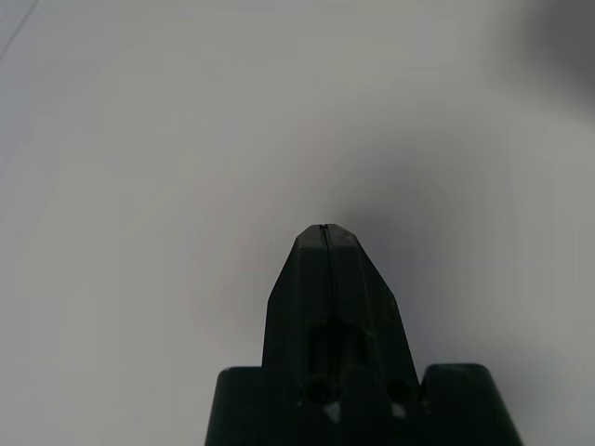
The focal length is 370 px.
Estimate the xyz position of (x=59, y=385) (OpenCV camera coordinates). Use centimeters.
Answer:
(-13.3, 8.8, 20.2)

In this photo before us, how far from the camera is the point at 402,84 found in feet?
0.532

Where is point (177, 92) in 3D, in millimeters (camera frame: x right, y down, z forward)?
(-70, -77, 211)

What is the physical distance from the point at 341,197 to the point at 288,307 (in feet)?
0.288

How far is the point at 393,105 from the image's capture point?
16.2 centimetres

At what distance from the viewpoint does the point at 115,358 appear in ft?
0.629

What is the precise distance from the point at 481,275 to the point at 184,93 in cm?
17.8

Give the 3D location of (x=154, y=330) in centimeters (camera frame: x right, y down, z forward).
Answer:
(-7.3, 5.3, 18.6)

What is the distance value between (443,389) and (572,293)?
0.317 ft

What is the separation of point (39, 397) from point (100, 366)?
0.048 metres

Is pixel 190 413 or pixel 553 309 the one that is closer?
pixel 553 309

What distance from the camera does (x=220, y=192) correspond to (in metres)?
0.187

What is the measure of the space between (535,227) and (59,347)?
0.800ft

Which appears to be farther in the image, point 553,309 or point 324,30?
point 324,30

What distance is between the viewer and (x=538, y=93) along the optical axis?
0.461 feet

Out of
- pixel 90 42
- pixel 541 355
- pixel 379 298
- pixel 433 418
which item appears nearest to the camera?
pixel 433 418

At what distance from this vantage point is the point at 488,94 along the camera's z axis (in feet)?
0.485

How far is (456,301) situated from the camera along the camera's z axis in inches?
5.44

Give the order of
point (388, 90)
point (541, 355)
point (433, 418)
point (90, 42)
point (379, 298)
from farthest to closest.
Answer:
point (90, 42), point (388, 90), point (541, 355), point (379, 298), point (433, 418)

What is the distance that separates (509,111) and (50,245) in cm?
25.8

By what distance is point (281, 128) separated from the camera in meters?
0.181

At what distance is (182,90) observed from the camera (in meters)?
0.210
